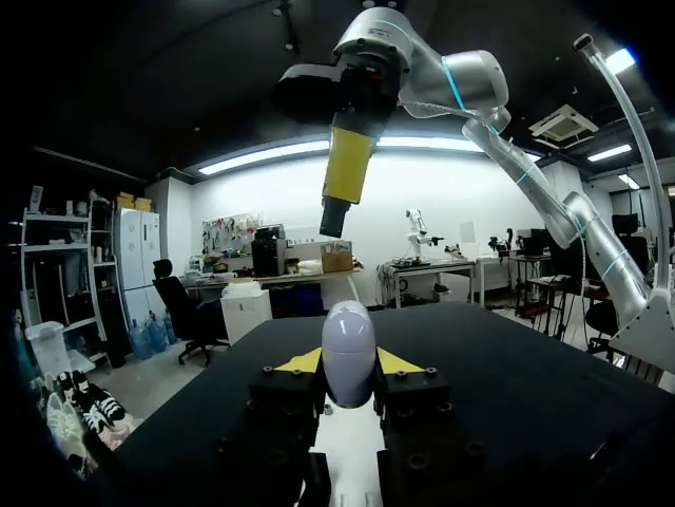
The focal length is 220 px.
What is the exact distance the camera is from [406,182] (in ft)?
10.205

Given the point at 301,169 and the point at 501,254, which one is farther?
the point at 301,169

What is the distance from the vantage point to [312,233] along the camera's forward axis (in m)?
3.090

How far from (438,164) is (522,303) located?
8.117 feet

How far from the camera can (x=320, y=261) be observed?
266.4cm

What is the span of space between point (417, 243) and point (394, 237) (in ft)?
1.472

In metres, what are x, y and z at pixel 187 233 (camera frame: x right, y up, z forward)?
(-2.844, 0.551, 3.022)

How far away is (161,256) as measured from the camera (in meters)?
2.501

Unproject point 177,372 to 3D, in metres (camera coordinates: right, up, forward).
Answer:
(-1.702, -1.031, 1.473)

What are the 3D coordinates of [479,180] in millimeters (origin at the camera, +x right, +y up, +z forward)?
(2102, 1431, 3080)

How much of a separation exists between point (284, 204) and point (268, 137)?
3.484 ft

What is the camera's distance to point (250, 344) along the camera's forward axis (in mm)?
479

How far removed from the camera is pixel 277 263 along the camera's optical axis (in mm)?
2634

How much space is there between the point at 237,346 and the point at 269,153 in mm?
2922

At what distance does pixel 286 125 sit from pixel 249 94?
0.765 meters

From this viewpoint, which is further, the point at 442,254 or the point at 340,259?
the point at 442,254

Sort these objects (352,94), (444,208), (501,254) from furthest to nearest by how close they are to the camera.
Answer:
(444,208), (501,254), (352,94)

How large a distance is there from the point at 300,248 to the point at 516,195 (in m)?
3.797

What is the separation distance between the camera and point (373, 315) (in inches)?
26.45

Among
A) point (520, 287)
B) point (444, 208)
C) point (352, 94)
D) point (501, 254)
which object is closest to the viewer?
point (352, 94)

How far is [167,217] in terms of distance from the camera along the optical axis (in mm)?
2519

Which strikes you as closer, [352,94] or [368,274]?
[352,94]

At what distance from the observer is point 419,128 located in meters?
2.704
